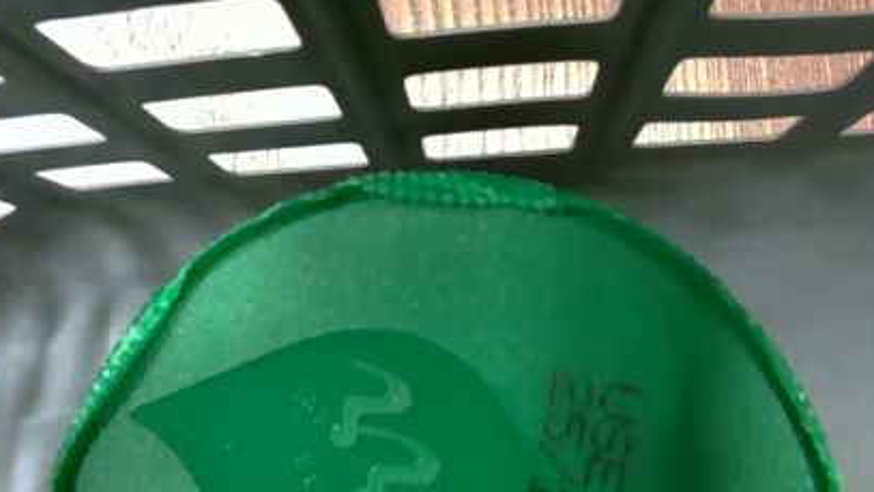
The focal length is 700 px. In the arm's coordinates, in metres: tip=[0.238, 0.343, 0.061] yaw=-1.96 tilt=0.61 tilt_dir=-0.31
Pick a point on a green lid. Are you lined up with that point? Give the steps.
Green lid: pixel (454, 357)
Where the gripper would land, going straight down: (447, 456)
Gap right in the picture ~ 0.003 m
Gap up in the picture ~ 0.015 m
Picture right, in the arm's axes = (cos(yaw), sin(yaw)) = (cos(-1.96), sin(-1.96)) = (-0.379, -0.925)
Picture up, in the arm's axes = (-sin(yaw), cos(yaw)) = (0.925, -0.379)
Move = gap right * picture right + gap up * picture up = 0.003 * (-0.379, -0.925) + 0.015 * (0.925, -0.379) = (0.013, -0.008) m
Goal = tip + move = (0.238, 0.343) + (0.013, -0.008) = (0.251, 0.335) m
Length of the move = sqrt(0.013**2 + (-0.008)**2) = 0.015 m
Lined up (within 0.02 m)? 0.015 < 0.02, so yes
